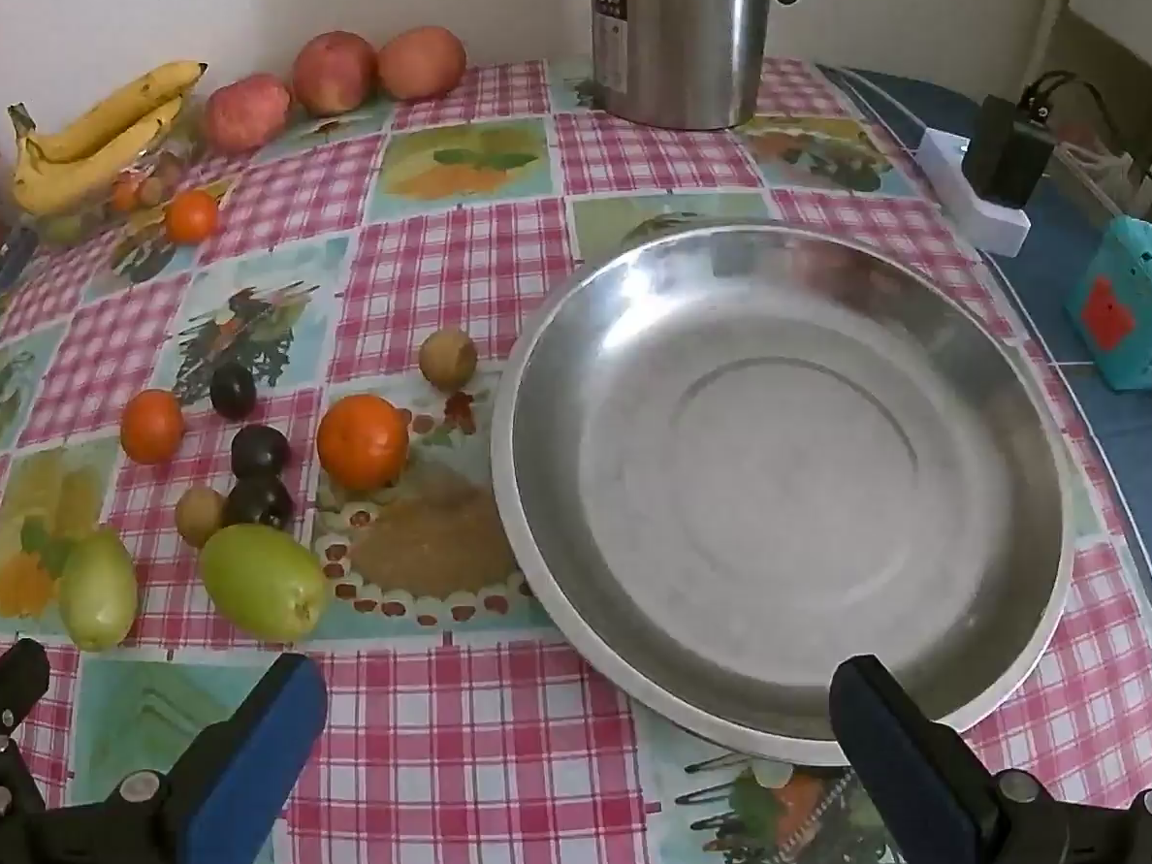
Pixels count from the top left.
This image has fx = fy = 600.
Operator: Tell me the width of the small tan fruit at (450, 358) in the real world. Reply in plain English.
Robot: 25 millimetres or so.
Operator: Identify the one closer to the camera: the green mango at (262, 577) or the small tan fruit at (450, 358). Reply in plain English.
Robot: Closer: the green mango
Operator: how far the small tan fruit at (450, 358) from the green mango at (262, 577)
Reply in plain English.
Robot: They're about 116 millimetres apart.
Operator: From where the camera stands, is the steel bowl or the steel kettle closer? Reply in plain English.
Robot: It's the steel bowl.
